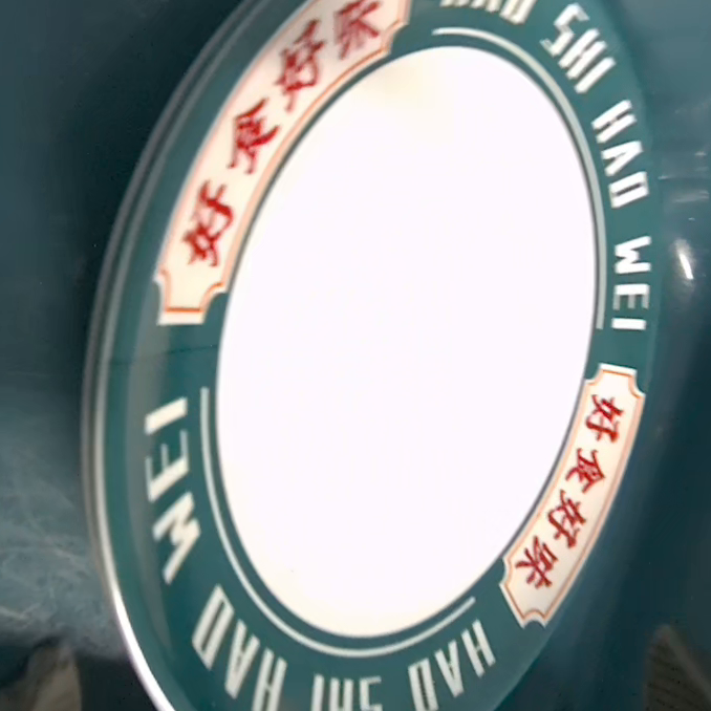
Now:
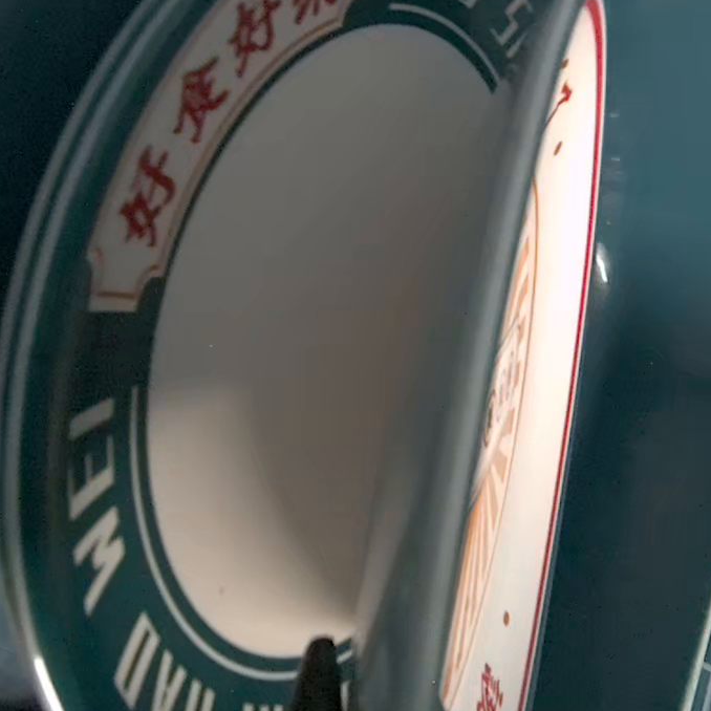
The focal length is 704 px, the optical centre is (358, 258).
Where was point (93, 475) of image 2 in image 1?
[169, 464]
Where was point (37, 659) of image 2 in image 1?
[123, 619]
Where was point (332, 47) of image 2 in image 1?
[380, 75]
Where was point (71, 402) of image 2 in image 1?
[147, 401]
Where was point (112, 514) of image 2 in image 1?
[187, 498]
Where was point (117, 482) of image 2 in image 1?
[192, 471]
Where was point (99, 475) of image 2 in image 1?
[174, 464]
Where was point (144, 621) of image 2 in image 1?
[219, 593]
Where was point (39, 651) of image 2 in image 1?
[125, 613]
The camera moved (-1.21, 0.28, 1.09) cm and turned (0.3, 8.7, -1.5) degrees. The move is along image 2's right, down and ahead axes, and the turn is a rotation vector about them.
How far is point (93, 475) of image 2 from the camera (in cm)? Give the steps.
Same point in image 1: (169, 464)
Lens distortion: small, but non-square pixels can throw off triangulation
Depth by eye ≈ 10.3 cm
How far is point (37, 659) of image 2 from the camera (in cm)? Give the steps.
Same point in image 1: (123, 619)
Lens distortion: small, but non-square pixels can throw off triangulation
Depth by eye ≈ 9.5 cm
